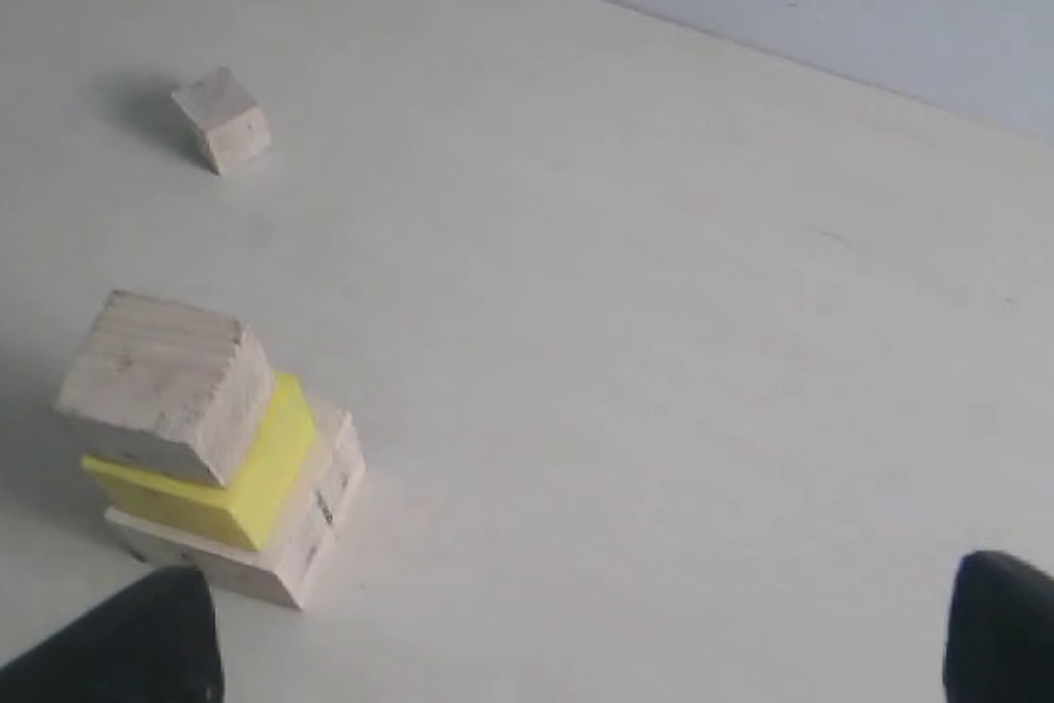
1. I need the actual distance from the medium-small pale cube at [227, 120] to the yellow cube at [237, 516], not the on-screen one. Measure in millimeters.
301 mm.
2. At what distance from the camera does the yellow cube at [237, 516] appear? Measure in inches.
14.2 in.
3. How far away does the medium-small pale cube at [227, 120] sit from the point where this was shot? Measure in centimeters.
56.4 cm.
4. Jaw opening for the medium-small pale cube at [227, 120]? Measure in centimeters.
4.1 cm.
